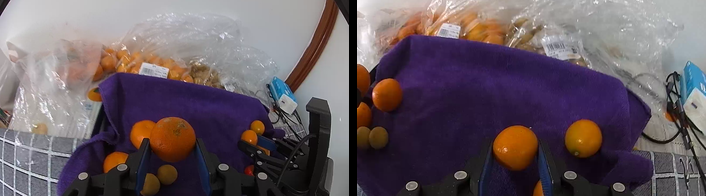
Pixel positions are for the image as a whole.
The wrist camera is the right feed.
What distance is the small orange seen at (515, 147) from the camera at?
4.1 in
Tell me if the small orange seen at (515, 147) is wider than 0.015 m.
yes
